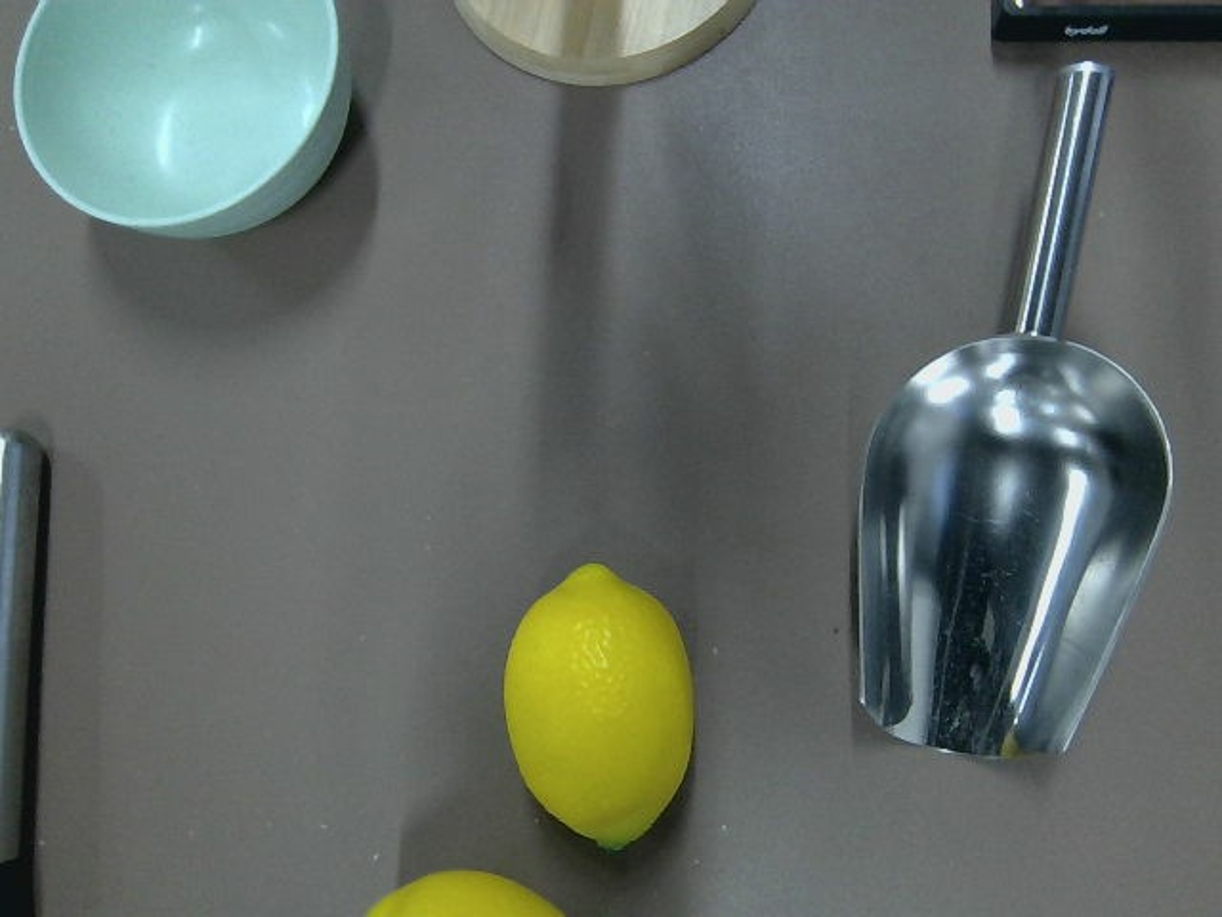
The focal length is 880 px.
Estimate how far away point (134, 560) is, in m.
0.372
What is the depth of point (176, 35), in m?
0.385
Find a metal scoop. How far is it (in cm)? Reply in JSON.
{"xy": [1016, 486], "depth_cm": 30.4}
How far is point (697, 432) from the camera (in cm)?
35.0
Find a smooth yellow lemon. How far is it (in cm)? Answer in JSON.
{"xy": [600, 705], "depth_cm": 27.6}
